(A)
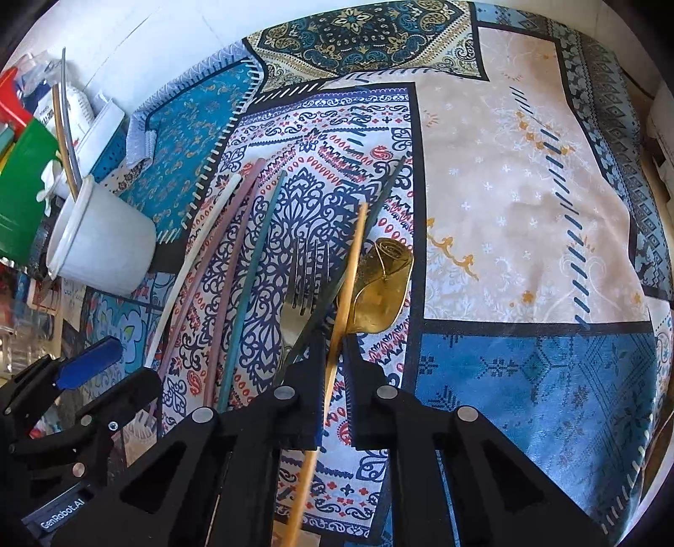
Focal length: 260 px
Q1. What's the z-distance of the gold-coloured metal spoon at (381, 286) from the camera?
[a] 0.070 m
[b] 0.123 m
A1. b

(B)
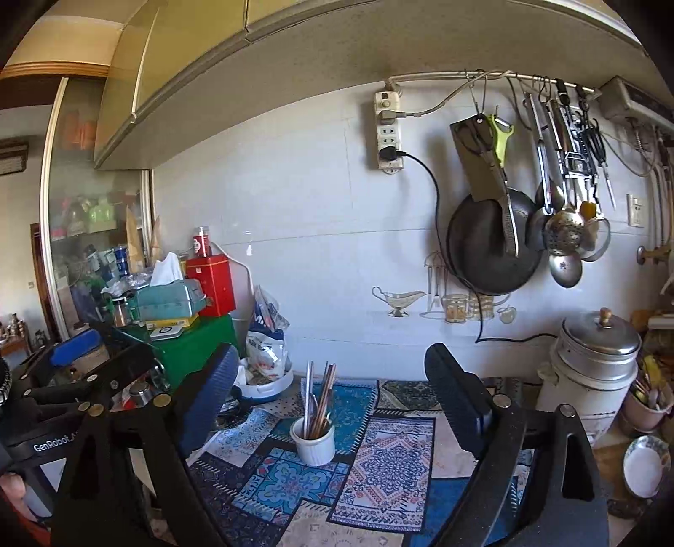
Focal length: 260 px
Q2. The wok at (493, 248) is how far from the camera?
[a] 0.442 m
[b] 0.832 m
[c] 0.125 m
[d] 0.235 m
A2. a

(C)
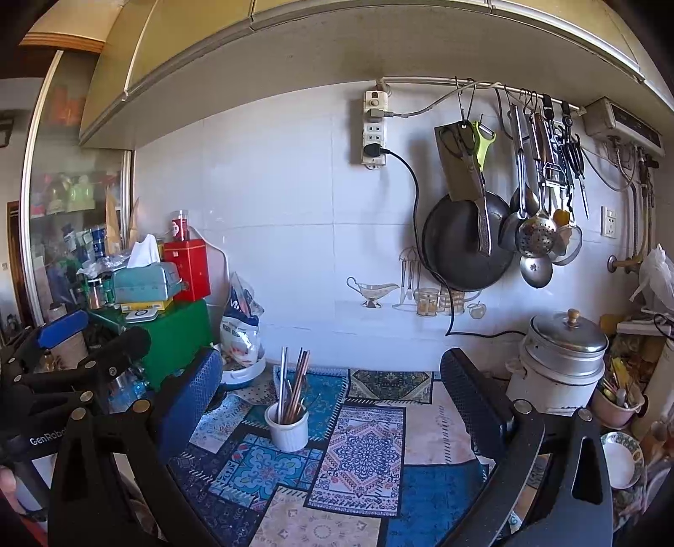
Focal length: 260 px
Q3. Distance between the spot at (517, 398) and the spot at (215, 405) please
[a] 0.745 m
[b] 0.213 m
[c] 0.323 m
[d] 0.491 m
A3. a

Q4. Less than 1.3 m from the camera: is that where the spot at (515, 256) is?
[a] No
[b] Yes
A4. b

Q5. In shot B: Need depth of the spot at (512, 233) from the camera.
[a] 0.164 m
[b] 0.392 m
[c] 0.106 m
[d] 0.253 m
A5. b

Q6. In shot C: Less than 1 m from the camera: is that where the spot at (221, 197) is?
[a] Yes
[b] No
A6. a

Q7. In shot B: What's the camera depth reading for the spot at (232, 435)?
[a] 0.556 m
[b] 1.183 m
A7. a

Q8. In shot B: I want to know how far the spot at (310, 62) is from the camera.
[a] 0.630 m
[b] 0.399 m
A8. b

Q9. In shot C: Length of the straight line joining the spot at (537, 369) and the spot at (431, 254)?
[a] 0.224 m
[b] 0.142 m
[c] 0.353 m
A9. c

